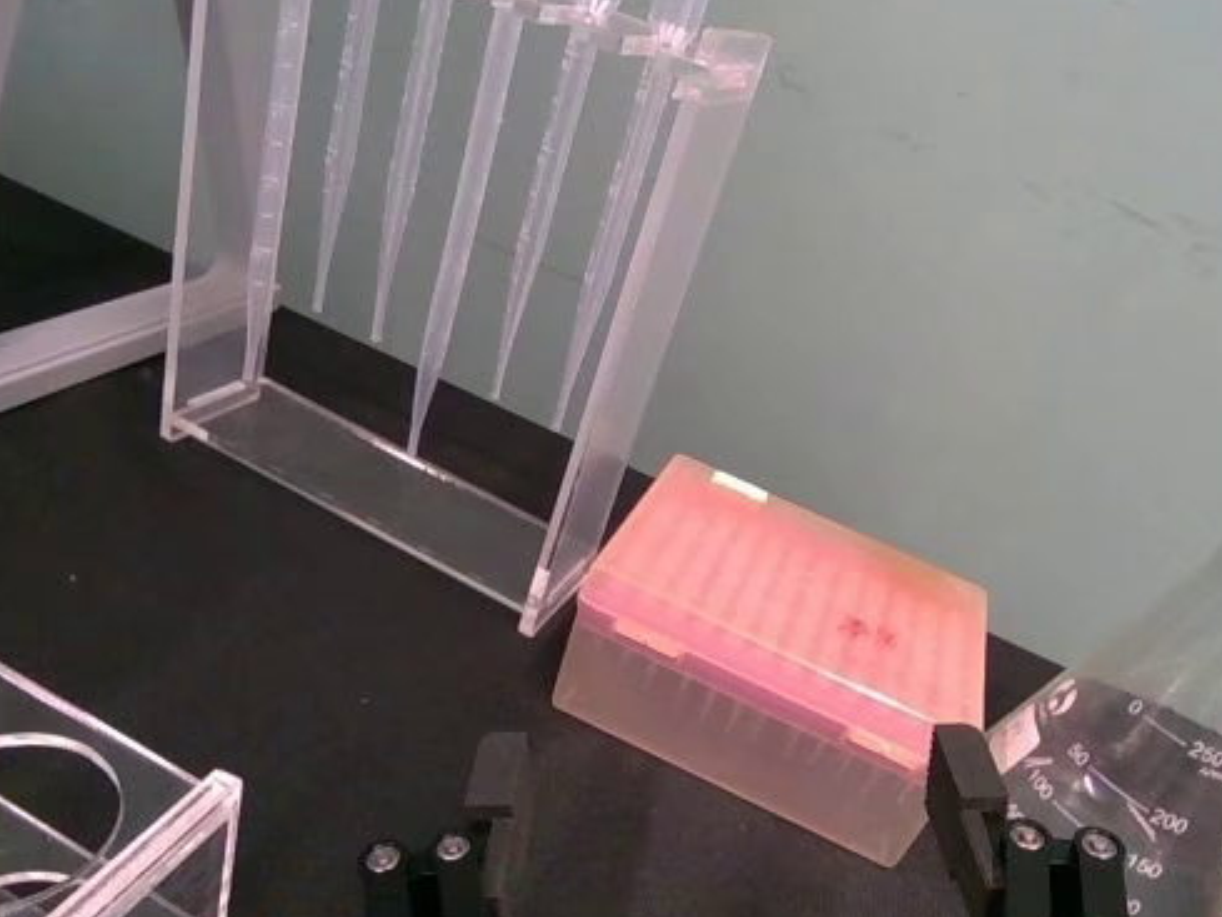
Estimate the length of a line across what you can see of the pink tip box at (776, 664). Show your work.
Physical size ≈ 9.0 cm
Endpoints: (719, 783), (842, 529)
Apparent size = sqrt((842 - 719)^2 + (783 - 529)^2) = 282 px
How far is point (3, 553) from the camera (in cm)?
28.1
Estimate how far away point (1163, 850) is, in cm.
25.0
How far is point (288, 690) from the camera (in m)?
0.270
